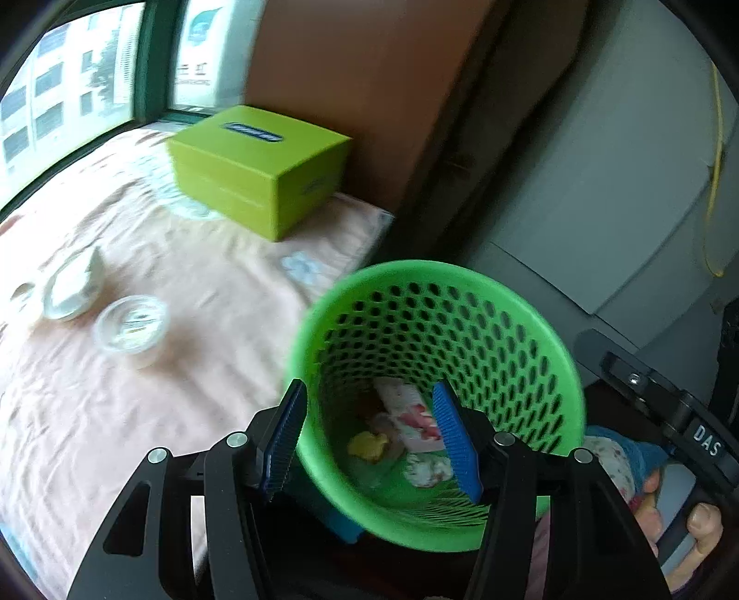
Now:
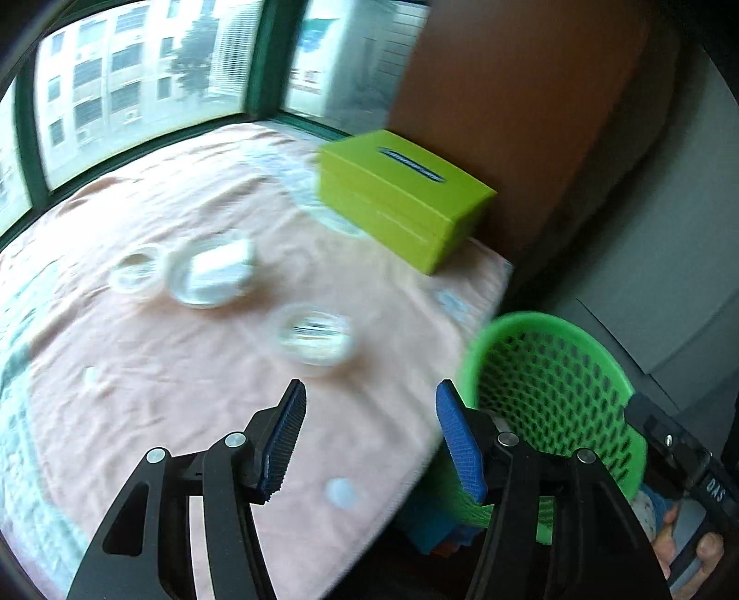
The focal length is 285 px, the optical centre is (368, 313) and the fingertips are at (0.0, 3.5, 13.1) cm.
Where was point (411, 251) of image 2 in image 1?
[254, 220]
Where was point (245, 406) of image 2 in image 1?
[97, 405]
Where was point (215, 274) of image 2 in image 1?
[69, 287]
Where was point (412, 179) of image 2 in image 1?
[243, 146]
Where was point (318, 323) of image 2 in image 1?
[142, 314]
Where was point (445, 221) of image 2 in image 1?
[268, 180]
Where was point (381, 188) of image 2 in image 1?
[213, 163]
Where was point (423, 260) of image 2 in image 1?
[266, 226]
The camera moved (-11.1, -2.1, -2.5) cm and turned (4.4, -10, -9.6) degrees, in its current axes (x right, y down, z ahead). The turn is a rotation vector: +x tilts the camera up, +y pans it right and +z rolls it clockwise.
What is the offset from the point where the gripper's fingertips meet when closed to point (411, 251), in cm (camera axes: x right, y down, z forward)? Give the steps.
Same point in image 1: (254, 220)
Lens distortion: too large to triangulate
Depth by eye ≈ 33.6 cm
Right of the camera ≈ 5.2 cm
Down from the camera ≈ -7.6 cm
Offset = (right, down, depth) - fingertips = (5.2, -7.6, 33.6) - (0.0, 3.5, 13.1) = (5.2, -11.1, 20.5) cm
Would the fingertips close on that exact spot? no
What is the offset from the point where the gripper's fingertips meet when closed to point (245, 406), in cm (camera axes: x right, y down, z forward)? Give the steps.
Same point in image 1: (97, 405)
Lens distortion: too large to triangulate
Depth by eye ≈ 20.1 cm
Right of the camera ≈ -9.7 cm
Down from the camera ≈ 7.3 cm
Offset = (right, down, depth) - fingertips = (-9.7, 7.3, 20.1) - (0.0, 3.5, 13.1) = (-9.7, 3.8, 7.0) cm
Would the fingertips close on that exact spot? no
